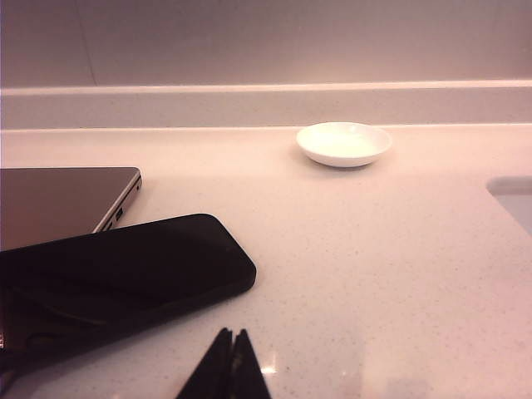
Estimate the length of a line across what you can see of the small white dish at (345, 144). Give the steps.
Actual size ≈ 9.7 cm
Edge pixels: (298, 145), (391, 145)
Apparent size = 391 - 298 = 93 px
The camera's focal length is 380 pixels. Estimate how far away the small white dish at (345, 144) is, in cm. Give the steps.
Depth = focal length * actual size / apparent size = 380 * 9.7 / 93 = 39.6 cm
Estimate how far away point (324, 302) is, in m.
0.233
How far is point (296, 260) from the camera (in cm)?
26.8
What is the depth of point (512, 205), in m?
0.331
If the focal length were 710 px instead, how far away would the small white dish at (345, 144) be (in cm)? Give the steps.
Depth = focal length * actual size / apparent size = 710 * 9.7 / 93 = 74.1 cm
